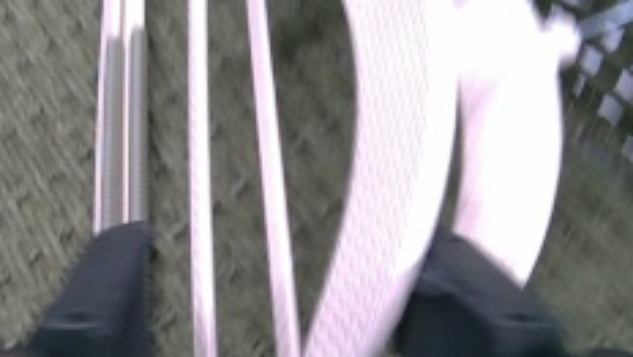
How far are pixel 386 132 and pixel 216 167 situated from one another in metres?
0.122

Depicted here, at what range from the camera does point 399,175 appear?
0.288ft

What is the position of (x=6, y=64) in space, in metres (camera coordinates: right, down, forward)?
(-0.122, -0.046, 0.221)

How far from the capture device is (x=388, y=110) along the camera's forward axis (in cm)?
9.0

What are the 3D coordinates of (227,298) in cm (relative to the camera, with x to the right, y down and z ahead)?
(-2.8, 3.8, 18.3)

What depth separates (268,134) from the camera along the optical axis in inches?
8.19

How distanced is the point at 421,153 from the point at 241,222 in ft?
0.380

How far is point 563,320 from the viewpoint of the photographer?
180 millimetres

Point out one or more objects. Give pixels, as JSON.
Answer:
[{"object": "white hanger", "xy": [372, 181]}]

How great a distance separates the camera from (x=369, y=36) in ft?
0.301

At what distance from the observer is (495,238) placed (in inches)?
3.94

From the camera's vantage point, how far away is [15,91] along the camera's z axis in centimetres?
21.6

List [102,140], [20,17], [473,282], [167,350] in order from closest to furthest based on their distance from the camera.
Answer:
[473,282]
[167,350]
[102,140]
[20,17]

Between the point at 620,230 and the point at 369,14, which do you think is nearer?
the point at 369,14

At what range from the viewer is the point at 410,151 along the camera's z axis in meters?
0.087

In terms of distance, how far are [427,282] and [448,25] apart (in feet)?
0.118

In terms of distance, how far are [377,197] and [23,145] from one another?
0.166 metres

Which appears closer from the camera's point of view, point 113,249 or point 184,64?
point 113,249
